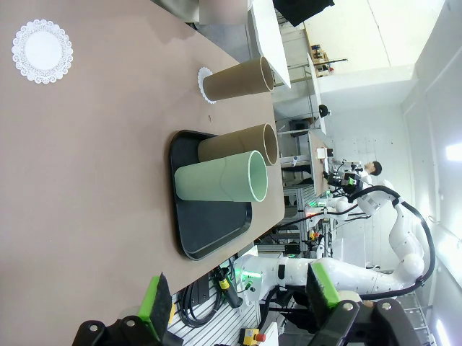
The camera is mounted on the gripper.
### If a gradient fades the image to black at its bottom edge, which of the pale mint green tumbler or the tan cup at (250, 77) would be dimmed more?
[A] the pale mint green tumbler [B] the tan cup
A

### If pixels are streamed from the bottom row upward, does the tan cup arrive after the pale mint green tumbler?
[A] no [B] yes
B

